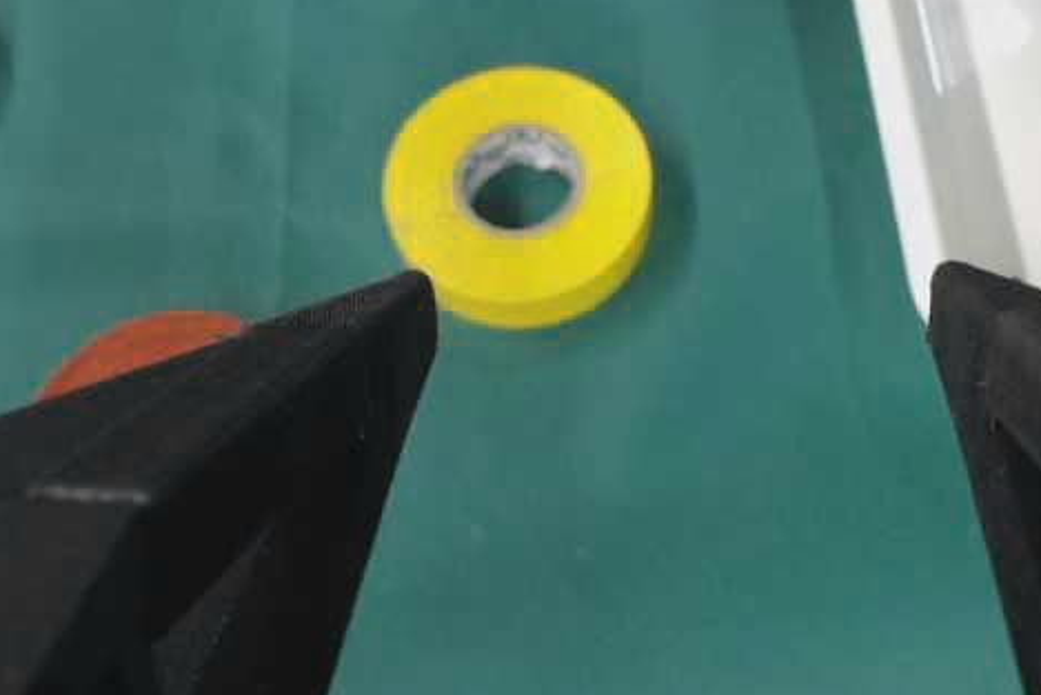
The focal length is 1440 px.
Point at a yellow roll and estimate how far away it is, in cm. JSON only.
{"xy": [516, 116], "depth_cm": 40.3}
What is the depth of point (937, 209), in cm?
37.0
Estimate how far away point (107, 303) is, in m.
0.39
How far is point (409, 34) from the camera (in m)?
0.43
